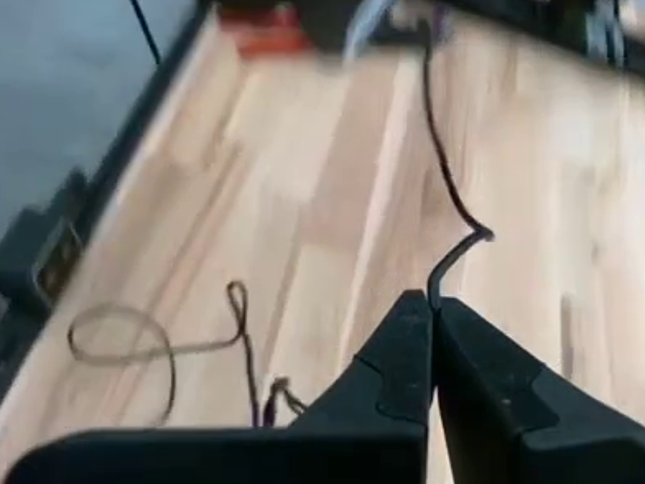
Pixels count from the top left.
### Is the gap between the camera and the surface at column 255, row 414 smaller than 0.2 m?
No

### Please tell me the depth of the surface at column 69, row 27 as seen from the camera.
About 1.429 m

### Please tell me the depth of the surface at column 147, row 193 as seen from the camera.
About 0.408 m

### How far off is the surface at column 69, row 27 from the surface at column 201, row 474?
About 1.635 m

